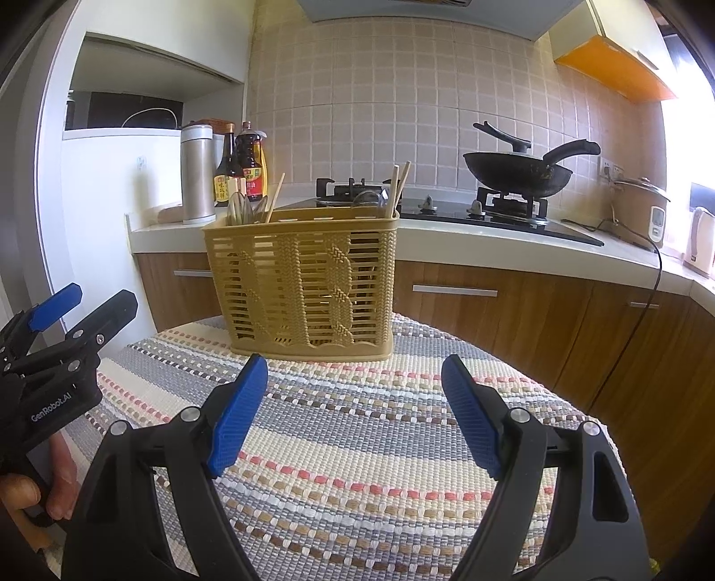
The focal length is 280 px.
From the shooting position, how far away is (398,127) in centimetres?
83.6

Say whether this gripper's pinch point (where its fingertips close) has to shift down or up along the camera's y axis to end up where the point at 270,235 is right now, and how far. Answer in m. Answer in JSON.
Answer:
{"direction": "up", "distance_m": 0.084}

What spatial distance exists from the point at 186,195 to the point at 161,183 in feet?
0.726

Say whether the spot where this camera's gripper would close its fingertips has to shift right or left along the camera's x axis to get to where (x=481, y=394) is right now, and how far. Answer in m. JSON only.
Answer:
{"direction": "right", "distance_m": 0.041}

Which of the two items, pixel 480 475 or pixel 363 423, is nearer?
pixel 480 475

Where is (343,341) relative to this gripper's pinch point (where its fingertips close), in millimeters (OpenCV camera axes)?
(-14, 14, 142)

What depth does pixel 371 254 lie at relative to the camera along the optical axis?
233 millimetres

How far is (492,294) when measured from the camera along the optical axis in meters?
0.416

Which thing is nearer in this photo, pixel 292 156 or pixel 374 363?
pixel 374 363

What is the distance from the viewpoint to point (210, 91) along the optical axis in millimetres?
793

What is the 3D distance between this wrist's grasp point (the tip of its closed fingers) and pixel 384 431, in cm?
10.5

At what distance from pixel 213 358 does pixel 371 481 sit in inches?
8.65

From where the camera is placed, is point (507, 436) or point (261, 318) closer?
point (507, 436)

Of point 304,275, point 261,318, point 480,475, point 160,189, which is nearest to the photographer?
point 480,475

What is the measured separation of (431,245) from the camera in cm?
39.3

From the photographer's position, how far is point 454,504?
0.437 feet

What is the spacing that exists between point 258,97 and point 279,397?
109.9cm

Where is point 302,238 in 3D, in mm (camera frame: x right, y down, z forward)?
(-45, -43, 225)

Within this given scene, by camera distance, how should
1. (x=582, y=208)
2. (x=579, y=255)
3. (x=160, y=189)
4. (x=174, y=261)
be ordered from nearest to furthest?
(x=579, y=255) < (x=174, y=261) < (x=160, y=189) < (x=582, y=208)

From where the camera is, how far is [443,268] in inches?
16.23

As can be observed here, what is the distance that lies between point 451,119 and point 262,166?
69.0 cm

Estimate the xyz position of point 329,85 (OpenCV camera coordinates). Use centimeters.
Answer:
(-10.1, -75.2, 79.8)

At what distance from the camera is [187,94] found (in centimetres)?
75.7

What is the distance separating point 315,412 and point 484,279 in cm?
33.4

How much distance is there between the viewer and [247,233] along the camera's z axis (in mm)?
226

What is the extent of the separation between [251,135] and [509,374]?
967 mm

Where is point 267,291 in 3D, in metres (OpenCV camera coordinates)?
(-0.084, 0.001, 0.250)
